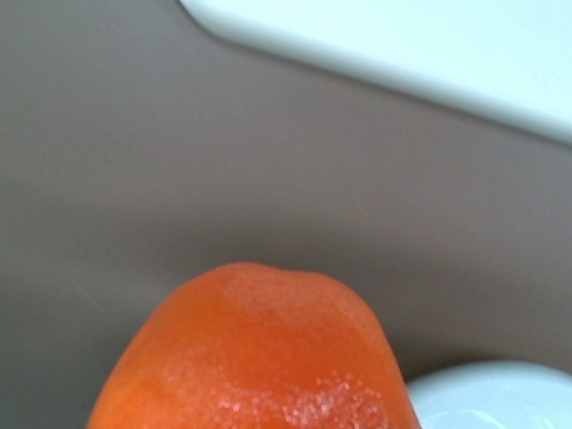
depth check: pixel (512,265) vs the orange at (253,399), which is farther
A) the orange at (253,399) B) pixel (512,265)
B
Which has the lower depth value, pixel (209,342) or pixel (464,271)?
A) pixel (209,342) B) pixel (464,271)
A
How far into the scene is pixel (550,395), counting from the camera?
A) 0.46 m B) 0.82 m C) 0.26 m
C
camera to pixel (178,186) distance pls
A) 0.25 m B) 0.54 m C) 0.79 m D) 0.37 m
A
